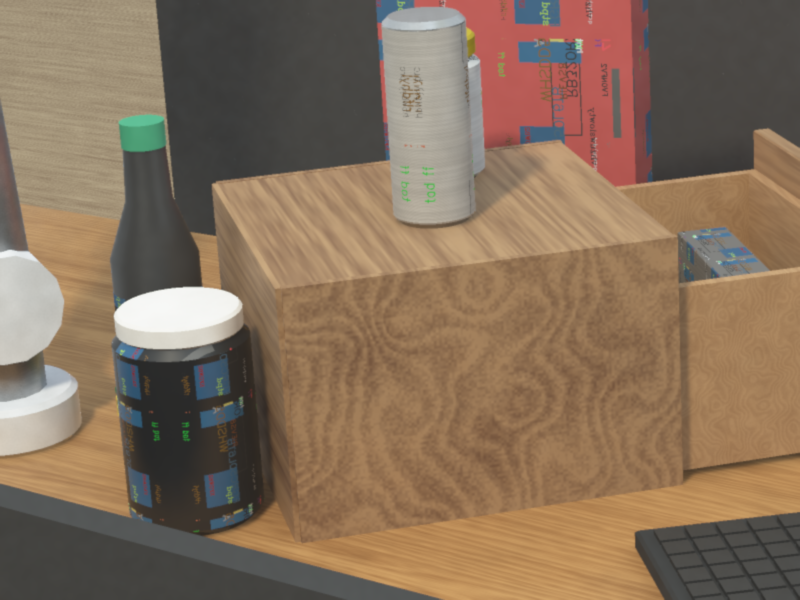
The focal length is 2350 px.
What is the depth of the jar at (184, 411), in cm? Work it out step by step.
True span ~ 8.6 cm
Edge pixels: (119, 419), (256, 404)
Span in the image = sqrt((256 - 119)**2 + (419 - 404)**2) = 138 px
Distance = focal length * true span / span in the image = 2350 * 8.6 / 138 = 146.4 cm
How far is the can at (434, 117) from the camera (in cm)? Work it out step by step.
True span ~ 5.2 cm
Edge pixels: (388, 120), (470, 115)
Span in the image = sqrt((470 - 388)**2 + (120 - 115)**2) = 82 px
Distance = focal length * true span / span in the image = 2350 * 5.2 / 82 = 149.0 cm
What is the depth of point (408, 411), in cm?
144.3
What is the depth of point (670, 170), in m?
2.074
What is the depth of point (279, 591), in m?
1.020
